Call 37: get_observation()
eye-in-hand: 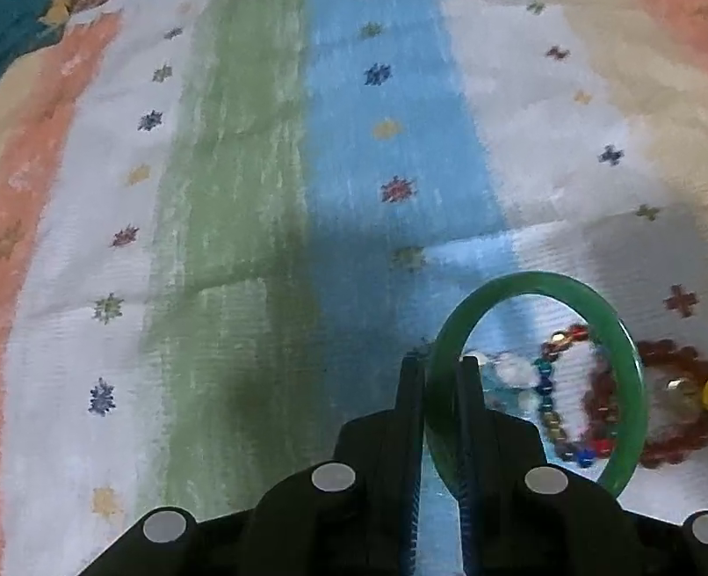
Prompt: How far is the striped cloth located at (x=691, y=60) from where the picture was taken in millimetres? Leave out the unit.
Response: 349

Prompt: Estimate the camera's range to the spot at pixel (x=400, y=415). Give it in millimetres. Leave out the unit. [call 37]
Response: 99

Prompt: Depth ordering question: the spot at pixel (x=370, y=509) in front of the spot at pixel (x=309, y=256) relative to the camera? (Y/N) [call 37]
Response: Y

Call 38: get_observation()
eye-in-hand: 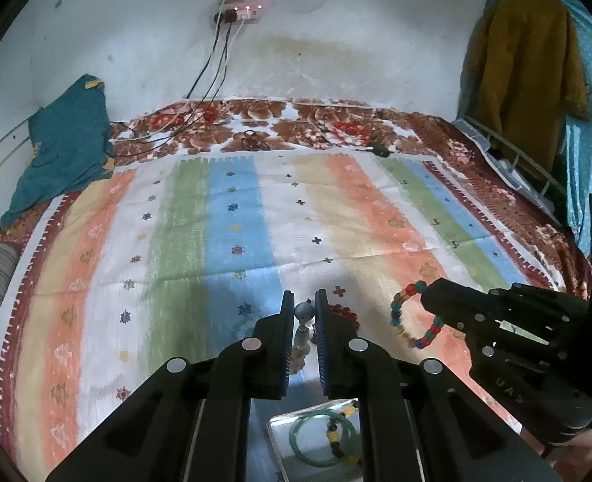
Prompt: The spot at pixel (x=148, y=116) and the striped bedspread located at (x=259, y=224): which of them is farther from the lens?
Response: spot at pixel (x=148, y=116)

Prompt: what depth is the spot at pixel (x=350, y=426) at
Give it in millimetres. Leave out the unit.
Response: 220

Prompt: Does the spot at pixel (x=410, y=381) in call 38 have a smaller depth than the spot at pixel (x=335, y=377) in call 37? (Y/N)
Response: Y

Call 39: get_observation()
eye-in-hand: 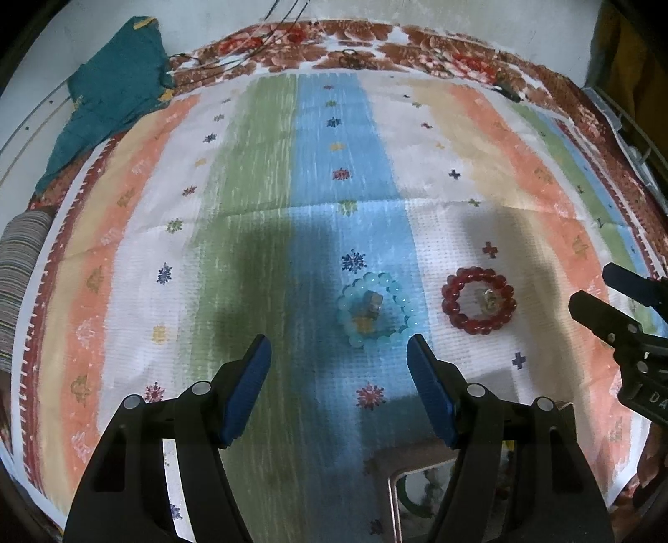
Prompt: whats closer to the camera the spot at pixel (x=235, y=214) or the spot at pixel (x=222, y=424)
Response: spot at pixel (x=222, y=424)

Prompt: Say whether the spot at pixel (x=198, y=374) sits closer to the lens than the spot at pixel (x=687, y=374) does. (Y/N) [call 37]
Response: N

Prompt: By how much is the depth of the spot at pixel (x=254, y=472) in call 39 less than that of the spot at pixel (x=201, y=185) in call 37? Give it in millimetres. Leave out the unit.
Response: 217

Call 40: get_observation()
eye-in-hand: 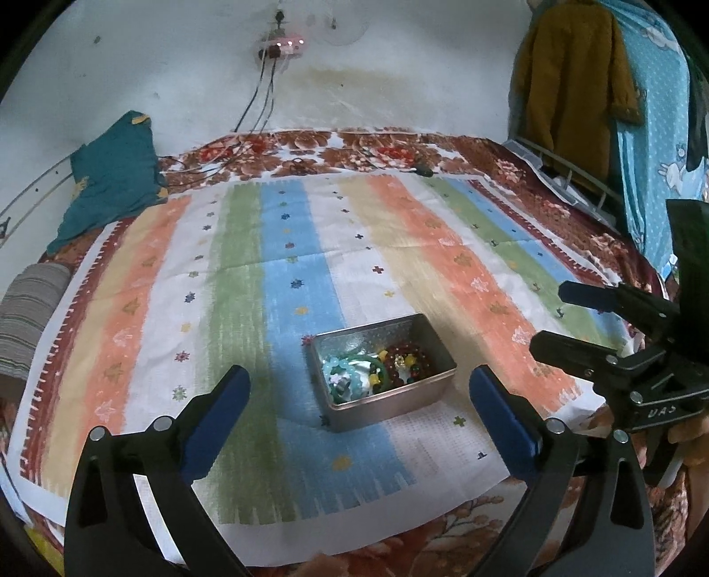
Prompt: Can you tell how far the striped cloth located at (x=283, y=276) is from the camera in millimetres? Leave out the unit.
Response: 452

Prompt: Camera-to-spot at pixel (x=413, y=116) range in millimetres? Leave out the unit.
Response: 1002

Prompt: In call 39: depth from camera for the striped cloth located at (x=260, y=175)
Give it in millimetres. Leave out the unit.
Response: 274

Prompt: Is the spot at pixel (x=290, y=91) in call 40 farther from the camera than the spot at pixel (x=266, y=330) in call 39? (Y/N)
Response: Y

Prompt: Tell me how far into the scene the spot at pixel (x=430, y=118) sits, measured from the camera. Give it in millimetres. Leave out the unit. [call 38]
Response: 930

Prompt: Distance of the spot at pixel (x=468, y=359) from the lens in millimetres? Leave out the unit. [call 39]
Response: 189

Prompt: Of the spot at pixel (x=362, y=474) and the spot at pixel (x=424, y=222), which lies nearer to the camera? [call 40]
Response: spot at pixel (x=362, y=474)

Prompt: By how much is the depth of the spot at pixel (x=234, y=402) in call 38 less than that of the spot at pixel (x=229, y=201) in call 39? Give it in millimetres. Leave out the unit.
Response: 205

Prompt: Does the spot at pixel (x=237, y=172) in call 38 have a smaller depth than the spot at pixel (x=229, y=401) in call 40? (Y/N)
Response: N

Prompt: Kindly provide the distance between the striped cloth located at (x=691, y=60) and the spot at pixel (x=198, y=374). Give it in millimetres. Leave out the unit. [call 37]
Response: 430

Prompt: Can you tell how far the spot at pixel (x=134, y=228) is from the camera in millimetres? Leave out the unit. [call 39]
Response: 239

